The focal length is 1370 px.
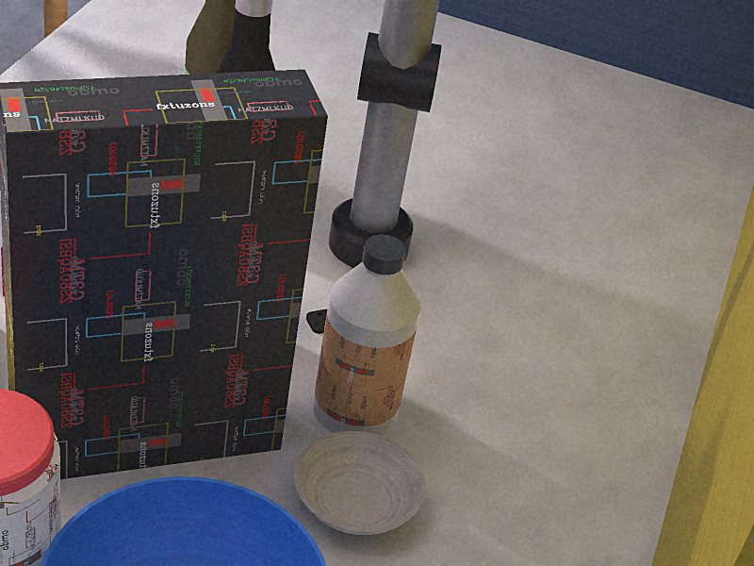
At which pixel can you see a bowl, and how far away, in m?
(359, 482), 1.023 m

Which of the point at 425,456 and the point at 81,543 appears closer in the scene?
the point at 81,543

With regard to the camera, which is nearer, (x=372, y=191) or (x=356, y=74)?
(x=372, y=191)

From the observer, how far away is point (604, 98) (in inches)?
59.30

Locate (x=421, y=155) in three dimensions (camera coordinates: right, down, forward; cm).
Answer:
(4.5, -12.8, 137.2)

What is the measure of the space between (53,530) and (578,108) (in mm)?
824

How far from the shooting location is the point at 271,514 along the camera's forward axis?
0.91 meters

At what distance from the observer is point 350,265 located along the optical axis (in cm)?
121.5

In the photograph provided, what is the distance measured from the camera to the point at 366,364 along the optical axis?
1009mm

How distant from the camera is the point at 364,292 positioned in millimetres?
987

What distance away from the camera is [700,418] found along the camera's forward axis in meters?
1.02

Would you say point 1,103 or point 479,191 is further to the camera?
point 479,191

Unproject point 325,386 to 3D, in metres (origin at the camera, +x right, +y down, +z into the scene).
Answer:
(-0.039, 0.079, 1.044)

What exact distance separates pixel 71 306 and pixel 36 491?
0.423ft

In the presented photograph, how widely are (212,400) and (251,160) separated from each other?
0.21 meters

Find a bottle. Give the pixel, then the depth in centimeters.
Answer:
[367,342], 99.6 centimeters

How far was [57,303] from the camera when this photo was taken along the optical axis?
88.0cm

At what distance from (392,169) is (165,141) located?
368 millimetres

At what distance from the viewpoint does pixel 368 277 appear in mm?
985
